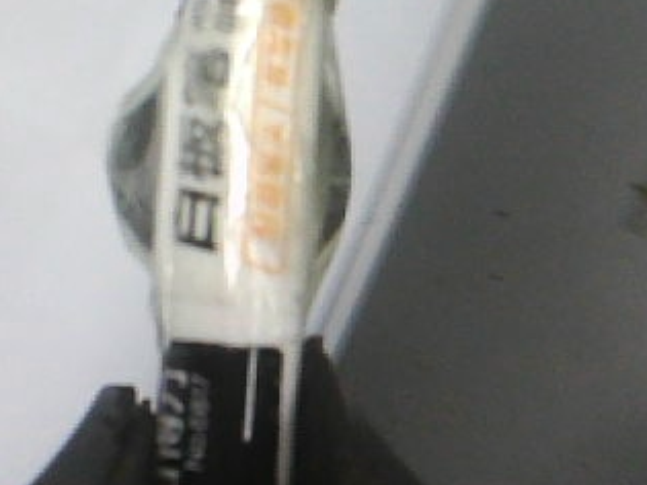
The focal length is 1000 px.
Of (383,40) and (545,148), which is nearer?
(383,40)

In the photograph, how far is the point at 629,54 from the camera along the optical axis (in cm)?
110.2

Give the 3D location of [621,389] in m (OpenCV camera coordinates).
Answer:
(0.299, 0.148, 1.062)

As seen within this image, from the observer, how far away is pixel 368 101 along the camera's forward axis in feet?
1.37

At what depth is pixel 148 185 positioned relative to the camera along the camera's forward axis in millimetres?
109

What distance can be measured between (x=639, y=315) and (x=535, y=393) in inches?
5.18

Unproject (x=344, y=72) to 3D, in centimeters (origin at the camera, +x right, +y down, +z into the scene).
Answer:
(0.8, -6.8, 40.5)

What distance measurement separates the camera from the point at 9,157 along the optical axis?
1.065 ft

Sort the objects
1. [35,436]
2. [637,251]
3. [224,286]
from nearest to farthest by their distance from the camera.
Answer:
[224,286] → [35,436] → [637,251]

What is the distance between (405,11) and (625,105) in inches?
29.04

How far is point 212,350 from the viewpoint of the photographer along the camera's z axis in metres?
0.10

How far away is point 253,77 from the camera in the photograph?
104 millimetres

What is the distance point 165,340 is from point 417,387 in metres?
1.03

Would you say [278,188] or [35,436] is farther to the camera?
[35,436]

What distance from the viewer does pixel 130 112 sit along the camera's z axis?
0.11 meters

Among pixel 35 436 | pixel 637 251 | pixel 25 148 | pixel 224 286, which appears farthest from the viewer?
pixel 637 251

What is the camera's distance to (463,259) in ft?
3.69

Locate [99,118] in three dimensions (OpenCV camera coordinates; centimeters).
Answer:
(-7.7, -4.3, 34.2)

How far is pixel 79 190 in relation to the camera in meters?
0.34

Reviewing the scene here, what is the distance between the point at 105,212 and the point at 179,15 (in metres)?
0.25

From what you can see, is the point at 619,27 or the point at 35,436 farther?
the point at 619,27

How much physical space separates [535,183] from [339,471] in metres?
1.04
